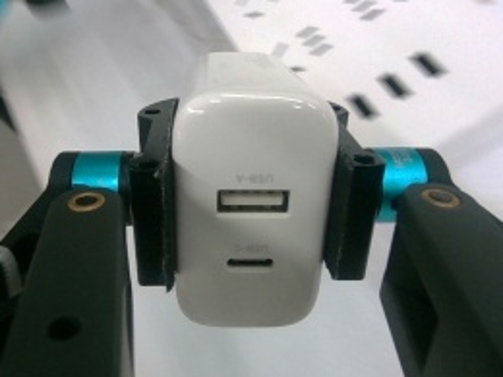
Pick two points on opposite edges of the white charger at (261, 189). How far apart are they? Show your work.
Actual size ≈ 3.1 cm
Opposite edges: (177, 189), (329, 189)
Size in pixels = 329 - 177 = 152 px
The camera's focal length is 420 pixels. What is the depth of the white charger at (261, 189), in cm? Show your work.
Distance = focal length × actual size / size in pixels = 420 × 3.1 / 152 = 8.6 cm
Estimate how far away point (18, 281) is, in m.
0.072
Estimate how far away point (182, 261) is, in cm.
9.3
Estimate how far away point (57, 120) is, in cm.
29.8
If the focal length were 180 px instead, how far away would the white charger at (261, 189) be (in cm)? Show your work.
Distance = focal length × actual size / size in pixels = 180 × 3.1 / 152 = 3.7 cm
